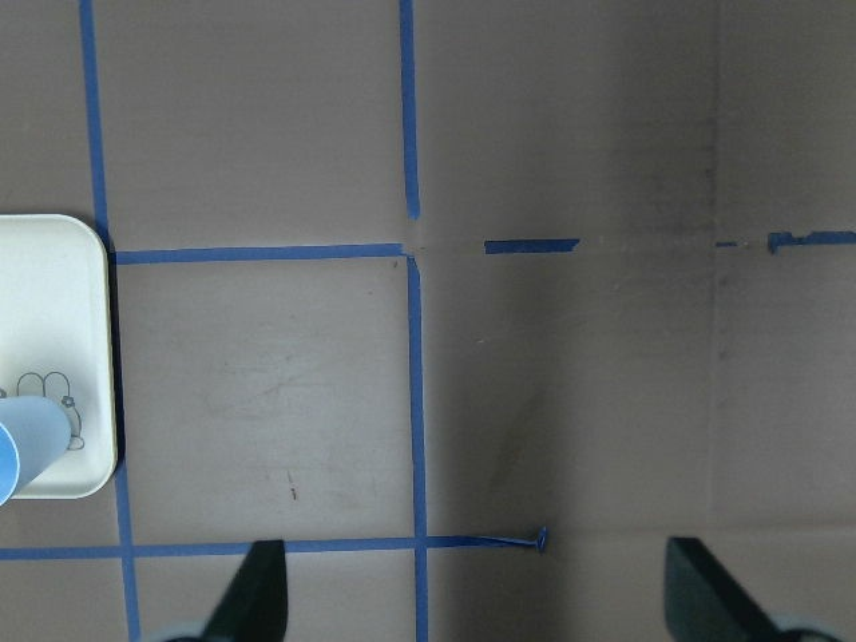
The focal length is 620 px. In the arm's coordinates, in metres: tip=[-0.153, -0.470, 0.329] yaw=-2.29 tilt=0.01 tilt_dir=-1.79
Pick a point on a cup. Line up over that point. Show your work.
Cup: at (34, 421)
Where the gripper would land: (443, 353)
Gap right in the picture ≈ -0.297 m
Gap up in the picture ≈ -0.039 m
Picture right, in the arm's axes = (cos(yaw), sin(yaw)) = (cos(-2.29), sin(-2.29)) = (-0.659, -0.752)
Picture up, in the arm's axes = (-sin(yaw), cos(yaw)) = (0.752, -0.659)
Move = gap right * picture right + gap up * picture up = -0.297 * (-0.659, -0.752) + (-0.039) * (0.752, -0.659) = (0.166, 0.249) m
Target = tip + move = (-0.153, -0.470) + (0.166, 0.249) = (0.013, -0.221) m
Distance to move = sqrt(0.166^2 + 0.249^2) = 0.299 m
Lined up before moving (within 0.02 m)? 0.299 >= 0.02, so no
